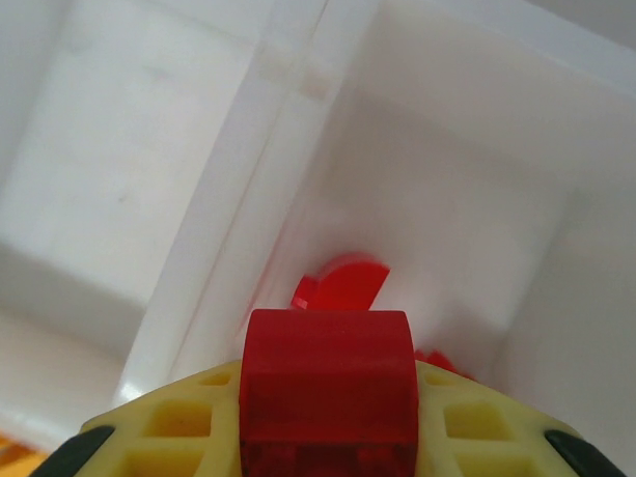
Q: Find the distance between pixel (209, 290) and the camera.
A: 9 cm
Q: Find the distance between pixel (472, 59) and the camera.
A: 10 cm
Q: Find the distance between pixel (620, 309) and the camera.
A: 12 cm
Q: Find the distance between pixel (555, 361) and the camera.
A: 13 cm
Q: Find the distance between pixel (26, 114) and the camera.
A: 17 cm
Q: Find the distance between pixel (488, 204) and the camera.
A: 16 cm
